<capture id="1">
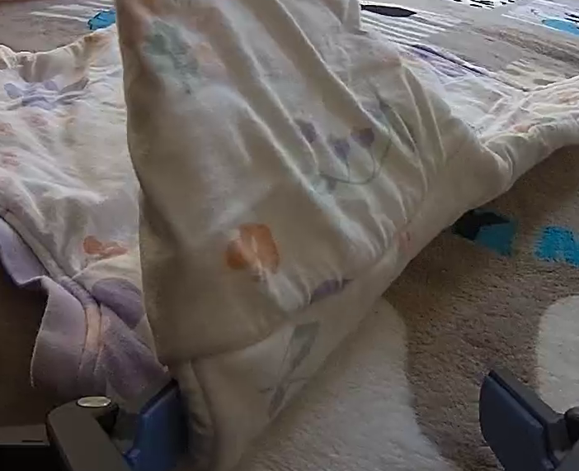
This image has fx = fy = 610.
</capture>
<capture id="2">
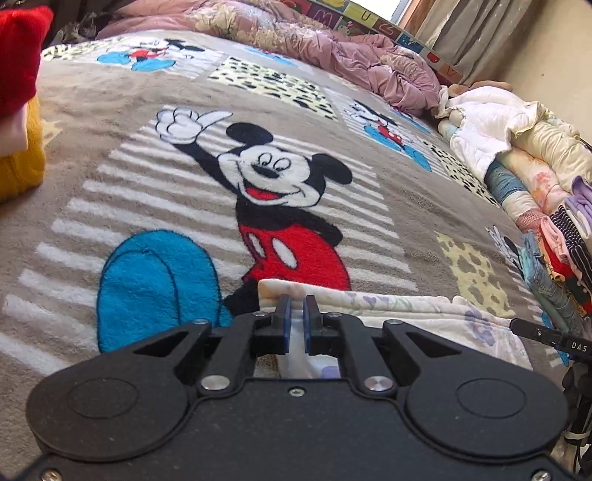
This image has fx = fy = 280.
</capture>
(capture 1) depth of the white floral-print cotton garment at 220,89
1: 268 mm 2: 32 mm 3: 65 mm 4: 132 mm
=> 4: 132 mm
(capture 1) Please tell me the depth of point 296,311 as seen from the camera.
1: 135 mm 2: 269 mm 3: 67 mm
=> 1: 135 mm
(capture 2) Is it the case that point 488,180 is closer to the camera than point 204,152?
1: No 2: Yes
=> 1: No
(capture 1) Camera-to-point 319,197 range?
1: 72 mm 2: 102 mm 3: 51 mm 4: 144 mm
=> 4: 144 mm
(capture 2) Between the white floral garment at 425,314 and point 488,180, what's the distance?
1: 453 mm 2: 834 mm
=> 2: 834 mm
